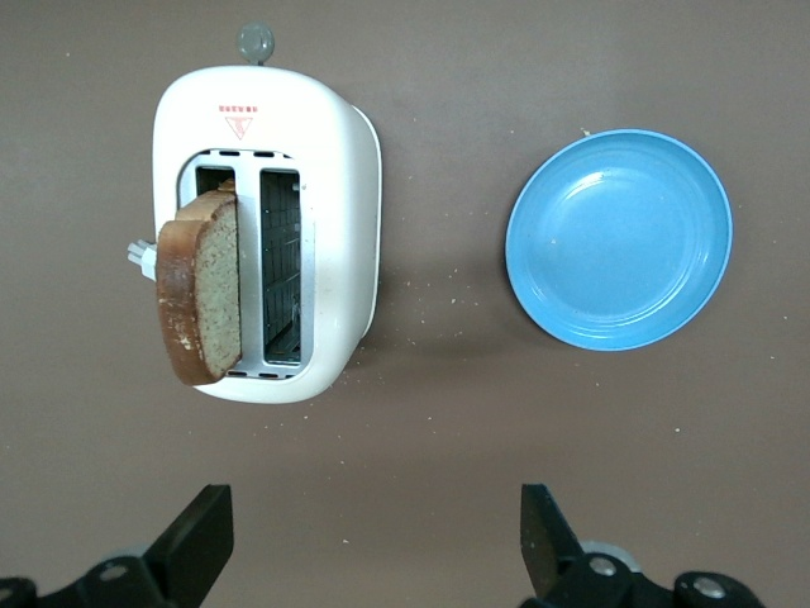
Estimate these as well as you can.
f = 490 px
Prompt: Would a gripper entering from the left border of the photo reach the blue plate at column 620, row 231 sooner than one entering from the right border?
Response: No.

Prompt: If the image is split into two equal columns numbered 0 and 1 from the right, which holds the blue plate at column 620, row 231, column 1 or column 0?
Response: Column 0.

